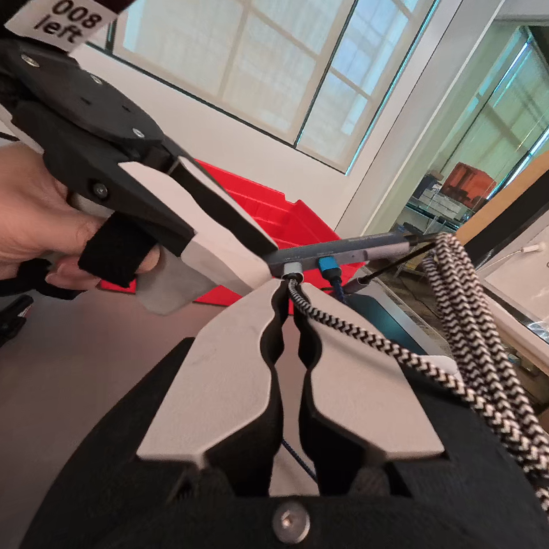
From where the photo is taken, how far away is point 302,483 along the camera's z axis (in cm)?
21.6

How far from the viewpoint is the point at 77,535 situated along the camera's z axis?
0.166ft

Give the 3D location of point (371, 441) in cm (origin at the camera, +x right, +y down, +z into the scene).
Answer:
(2.1, 3.5, 6.1)

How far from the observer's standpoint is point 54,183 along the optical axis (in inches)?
6.24

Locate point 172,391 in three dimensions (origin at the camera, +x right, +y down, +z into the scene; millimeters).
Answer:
(-25, 29, 77)

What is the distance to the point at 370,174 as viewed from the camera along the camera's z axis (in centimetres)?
349.1

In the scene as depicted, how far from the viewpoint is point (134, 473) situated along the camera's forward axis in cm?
5.9

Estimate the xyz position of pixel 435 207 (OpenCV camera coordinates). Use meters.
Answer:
(1.740, -0.703, 3.329)

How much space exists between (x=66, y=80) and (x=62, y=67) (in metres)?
0.013

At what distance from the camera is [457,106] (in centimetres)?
312.2

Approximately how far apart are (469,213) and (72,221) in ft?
14.176

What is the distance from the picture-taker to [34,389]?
20.5 cm

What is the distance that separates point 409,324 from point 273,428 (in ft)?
1.877

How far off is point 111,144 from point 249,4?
2.975 m

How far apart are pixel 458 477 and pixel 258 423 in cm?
4.1

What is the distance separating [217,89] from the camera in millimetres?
2663

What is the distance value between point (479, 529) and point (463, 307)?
0.193 feet

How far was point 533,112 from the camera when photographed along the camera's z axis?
4.126 metres
